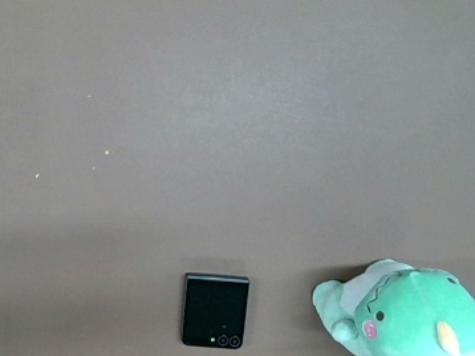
[request] For this image, determine the depth of the phone at <215, 310>. (Unit: centimetres) Number only.
[reply] 58.5
[request] teleop here, will the phone at <215, 310> fit between the pads at 3 cm open? Reply YES or NO.
[reply] NO
